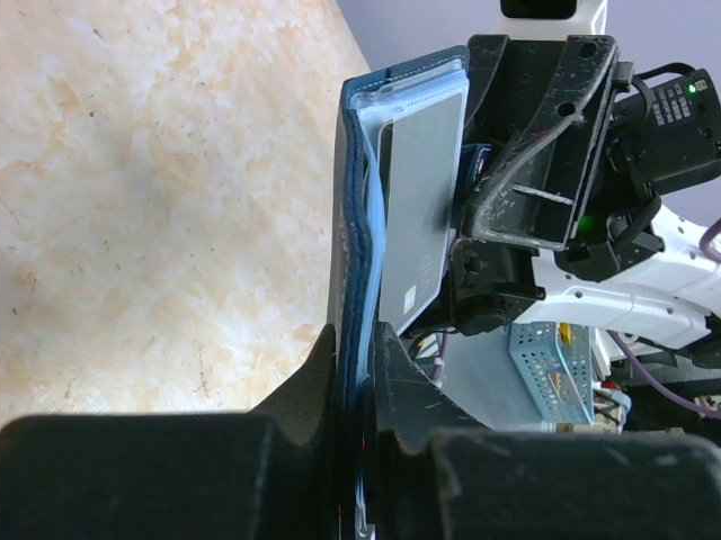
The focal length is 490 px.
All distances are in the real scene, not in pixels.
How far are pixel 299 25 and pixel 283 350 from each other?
1.159 ft

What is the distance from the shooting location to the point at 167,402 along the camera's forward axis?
292mm

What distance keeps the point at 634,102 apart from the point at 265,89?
30.3 cm

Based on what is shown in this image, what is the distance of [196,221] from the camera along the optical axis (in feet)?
1.126

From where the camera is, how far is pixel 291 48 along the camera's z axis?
19.57 inches

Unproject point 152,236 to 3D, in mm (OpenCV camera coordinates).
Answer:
(-133, -21, 310)

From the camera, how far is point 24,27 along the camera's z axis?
0.271 m

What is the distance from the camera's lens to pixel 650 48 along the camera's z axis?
576 mm

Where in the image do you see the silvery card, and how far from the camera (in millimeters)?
[420, 215], 168 millimeters

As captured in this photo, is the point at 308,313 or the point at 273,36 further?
the point at 273,36

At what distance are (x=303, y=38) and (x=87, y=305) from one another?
1.255ft

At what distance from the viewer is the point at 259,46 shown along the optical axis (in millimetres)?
454

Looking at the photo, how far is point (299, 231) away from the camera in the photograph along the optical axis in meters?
0.437

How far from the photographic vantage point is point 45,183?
0.857 ft

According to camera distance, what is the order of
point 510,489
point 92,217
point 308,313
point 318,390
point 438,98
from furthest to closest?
point 308,313, point 92,217, point 438,98, point 318,390, point 510,489

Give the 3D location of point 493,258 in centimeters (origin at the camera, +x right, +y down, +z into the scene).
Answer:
(12.5, -1.1, 45.4)

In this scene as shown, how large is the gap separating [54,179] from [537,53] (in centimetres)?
26.5

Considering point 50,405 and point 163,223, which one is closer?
point 50,405
